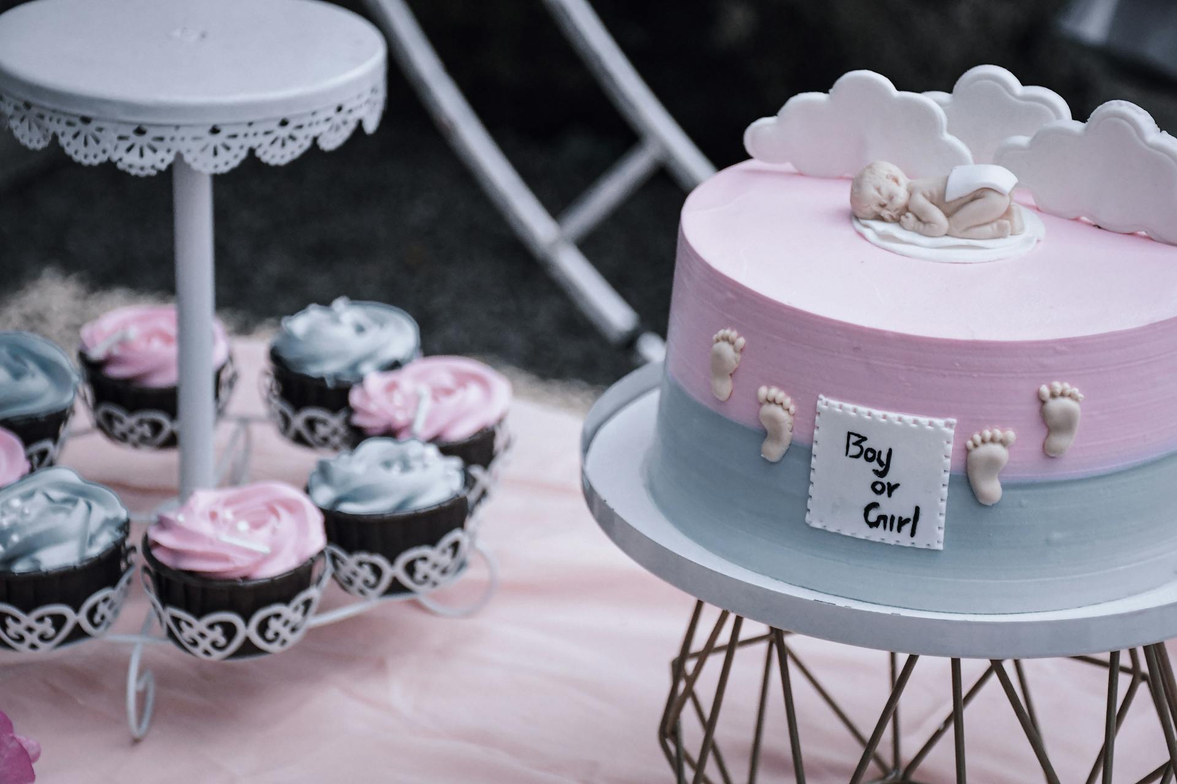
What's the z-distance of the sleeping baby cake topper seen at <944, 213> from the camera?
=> 729 millimeters
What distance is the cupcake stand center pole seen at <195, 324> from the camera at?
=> 892 millimeters
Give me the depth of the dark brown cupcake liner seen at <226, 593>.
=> 819 millimeters
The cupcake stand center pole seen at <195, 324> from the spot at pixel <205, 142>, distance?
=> 120 millimeters
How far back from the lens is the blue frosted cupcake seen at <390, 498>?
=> 870 millimeters
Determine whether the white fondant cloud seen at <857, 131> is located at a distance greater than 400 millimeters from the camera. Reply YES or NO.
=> YES
